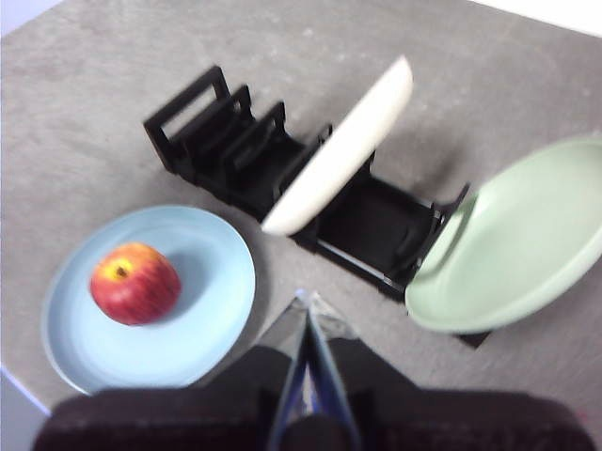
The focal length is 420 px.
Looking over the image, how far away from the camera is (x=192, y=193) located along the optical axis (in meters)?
0.502

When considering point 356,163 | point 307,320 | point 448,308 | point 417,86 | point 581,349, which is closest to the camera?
point 307,320

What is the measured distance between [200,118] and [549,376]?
0.424 m

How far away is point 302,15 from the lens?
68.2cm

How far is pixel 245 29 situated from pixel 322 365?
0.672 metres

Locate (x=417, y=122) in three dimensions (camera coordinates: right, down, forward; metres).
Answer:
(0.138, -0.130, 0.541)

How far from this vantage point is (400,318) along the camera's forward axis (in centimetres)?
40.5

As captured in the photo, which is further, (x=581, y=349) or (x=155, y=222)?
(x=155, y=222)

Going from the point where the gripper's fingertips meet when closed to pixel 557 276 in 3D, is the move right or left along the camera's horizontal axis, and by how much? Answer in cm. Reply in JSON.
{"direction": "right", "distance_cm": 14.5}

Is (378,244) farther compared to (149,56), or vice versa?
(149,56)

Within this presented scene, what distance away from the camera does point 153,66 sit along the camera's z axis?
63.0cm

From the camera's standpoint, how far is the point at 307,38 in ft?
2.126

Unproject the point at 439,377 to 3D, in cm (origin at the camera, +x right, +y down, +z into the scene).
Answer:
(11.5, 13.4, 37.3)

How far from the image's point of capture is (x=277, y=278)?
43.7 centimetres

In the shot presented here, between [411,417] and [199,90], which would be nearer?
[411,417]

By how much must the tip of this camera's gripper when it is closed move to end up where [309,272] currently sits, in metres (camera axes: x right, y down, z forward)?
(0.002, 0.024, 0.304)

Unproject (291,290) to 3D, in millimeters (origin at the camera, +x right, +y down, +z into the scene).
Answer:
(-18, 68, 428)

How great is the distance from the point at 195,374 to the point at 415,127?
0.383m

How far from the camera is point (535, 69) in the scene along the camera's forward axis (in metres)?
0.579

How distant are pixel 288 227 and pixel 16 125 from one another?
0.462 meters

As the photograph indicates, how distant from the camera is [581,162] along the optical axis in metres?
0.339

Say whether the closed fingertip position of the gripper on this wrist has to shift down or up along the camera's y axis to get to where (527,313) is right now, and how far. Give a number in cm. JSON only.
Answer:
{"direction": "down", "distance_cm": 2.9}

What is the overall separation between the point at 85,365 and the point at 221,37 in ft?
1.666

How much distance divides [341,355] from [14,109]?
0.680 metres

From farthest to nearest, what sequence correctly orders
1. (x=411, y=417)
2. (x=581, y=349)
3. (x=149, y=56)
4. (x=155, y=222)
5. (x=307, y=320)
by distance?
(x=149, y=56)
(x=155, y=222)
(x=581, y=349)
(x=307, y=320)
(x=411, y=417)

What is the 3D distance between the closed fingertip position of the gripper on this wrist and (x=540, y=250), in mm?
253

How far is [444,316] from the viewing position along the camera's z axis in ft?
1.080
